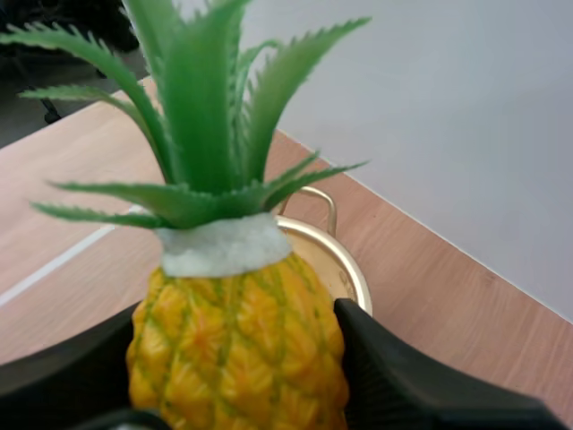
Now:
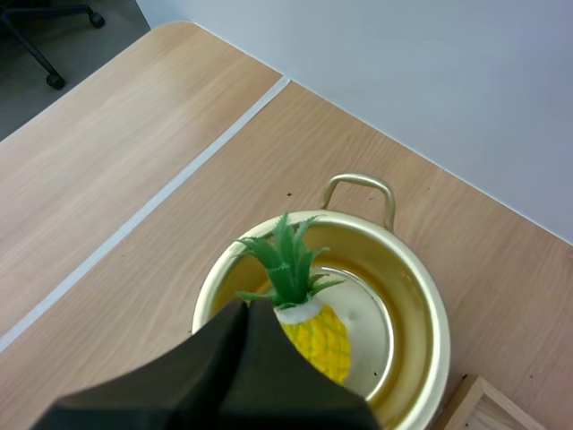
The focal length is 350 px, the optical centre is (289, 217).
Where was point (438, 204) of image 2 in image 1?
[381, 229]
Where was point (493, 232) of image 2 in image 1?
[425, 254]
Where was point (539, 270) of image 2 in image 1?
[461, 286]
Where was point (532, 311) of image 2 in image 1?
[454, 320]
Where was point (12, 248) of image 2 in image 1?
out of view
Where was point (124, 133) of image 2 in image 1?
[114, 152]
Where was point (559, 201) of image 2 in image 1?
[473, 226]
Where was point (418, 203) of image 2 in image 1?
[364, 227]
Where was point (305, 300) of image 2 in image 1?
moved
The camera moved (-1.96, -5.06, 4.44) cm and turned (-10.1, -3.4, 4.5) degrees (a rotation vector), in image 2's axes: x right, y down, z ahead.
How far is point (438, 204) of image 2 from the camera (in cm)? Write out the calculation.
In image 1: (381, 229)
Lens distortion: small
Without the rotation = (381, 229) rotated by (10.1, 3.4, -4.5) degrees = (403, 158)
Disparity in y = 158 − 204 = -46 px
Pixels from centre = 158 − 217 = -59 px
Depth = (focal length × move down − pixels from centre × move ahead) ÷ disparity = (350 × (-5.06) − (-59) × 4.44) ÷ (-46) = (-1771 − (-261.96)) ÷ (-46) = -1509.04 ÷ (-46) = 32.8 cm
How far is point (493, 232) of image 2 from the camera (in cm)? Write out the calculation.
In image 1: (425, 254)
Lens distortion: small
Without the rotation = (425, 254) rotated by (10.1, 3.4, -4.5) degrees = (450, 180)
Disparity in y = 180 − 232 = -52 px
Pixels from centre = 180 − 217 = -37 px
Depth = (focal length × move down − pixels from centre × move ahead) ÷ disparity = (350 × (-5.06) − (-37) × 4.44) ÷ (-52) = (-1771 − (-164.28)) ÷ (-52) = -1606.72 ÷ (-52) = 30.9 cm
